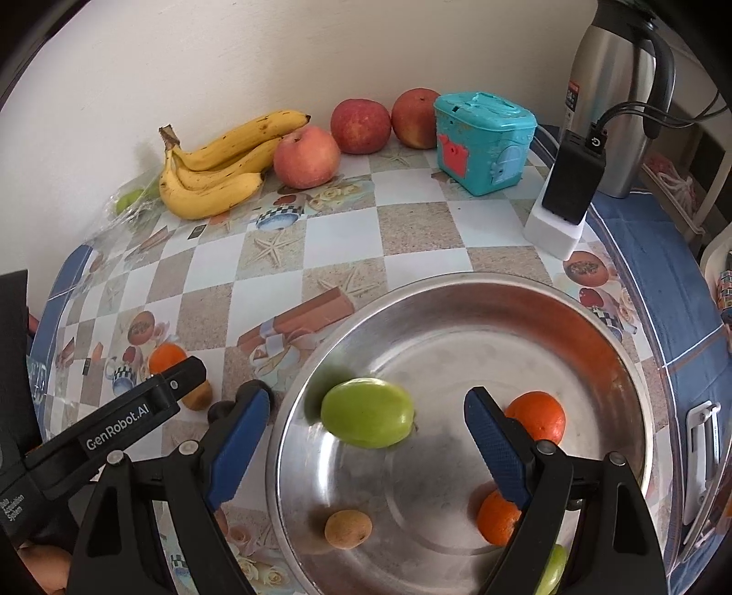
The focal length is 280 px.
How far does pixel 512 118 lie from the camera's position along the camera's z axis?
0.539 ft

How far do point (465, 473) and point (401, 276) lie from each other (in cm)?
14.1

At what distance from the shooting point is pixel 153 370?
0.173 m

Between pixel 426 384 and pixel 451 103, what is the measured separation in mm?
227

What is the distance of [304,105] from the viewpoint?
0.995 feet

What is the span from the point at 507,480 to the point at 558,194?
0.199 meters

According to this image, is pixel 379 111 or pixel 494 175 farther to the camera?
pixel 379 111

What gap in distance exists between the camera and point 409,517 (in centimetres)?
13.1

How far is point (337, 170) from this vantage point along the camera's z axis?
0.287 metres

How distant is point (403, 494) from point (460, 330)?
4.22 inches

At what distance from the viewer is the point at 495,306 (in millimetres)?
163

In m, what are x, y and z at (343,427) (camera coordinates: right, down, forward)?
(-0.011, 0.058, 0.137)

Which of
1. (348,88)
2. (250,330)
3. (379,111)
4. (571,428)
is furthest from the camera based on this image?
(348,88)

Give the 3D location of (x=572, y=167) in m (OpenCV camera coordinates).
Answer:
(0.145, -0.102, 0.136)

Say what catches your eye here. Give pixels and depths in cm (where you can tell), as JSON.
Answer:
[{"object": "steel flask", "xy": [613, 92]}, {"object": "small brown fruit", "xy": [347, 528], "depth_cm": 11.7}, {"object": "teal box", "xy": [482, 141], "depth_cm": 18.2}, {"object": "green fruit", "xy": [368, 412], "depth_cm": 13.3}, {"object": "black charger", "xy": [571, 179], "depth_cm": 14.3}, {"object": "metal bowl", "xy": [457, 279], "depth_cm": 16.0}]

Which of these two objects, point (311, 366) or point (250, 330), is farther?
point (250, 330)

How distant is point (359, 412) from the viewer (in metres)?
0.134

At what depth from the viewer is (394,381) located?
0.169 meters
